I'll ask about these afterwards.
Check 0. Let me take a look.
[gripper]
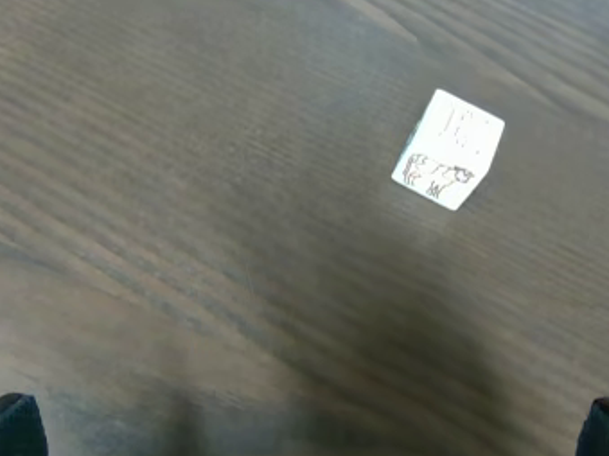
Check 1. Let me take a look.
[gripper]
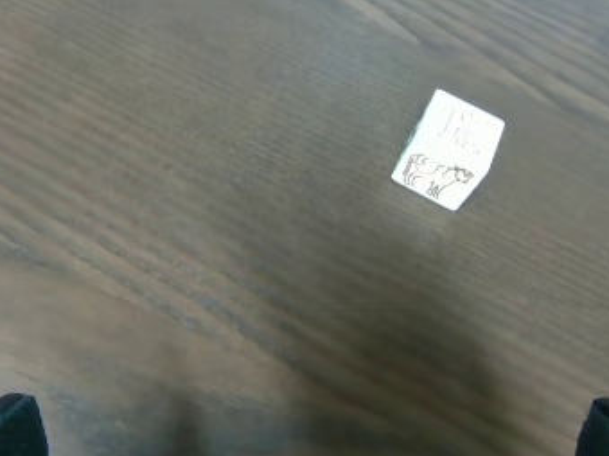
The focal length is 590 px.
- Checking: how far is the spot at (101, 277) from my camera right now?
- Roughly 19.5 cm.
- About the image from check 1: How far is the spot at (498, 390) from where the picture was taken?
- 20.5 cm, roughly.
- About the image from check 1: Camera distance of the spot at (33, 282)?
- Estimated at 18.9 cm.
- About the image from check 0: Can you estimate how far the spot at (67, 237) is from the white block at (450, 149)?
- About 14.0 cm, straight-line.
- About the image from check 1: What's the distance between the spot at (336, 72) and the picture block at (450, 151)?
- They're about 7.5 cm apart.
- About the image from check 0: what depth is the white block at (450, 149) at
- About 21.7 cm from the camera.
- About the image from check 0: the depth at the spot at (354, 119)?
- I'd say 25.4 cm.
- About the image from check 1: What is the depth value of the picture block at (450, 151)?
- Roughly 21.7 cm from the viewpoint.
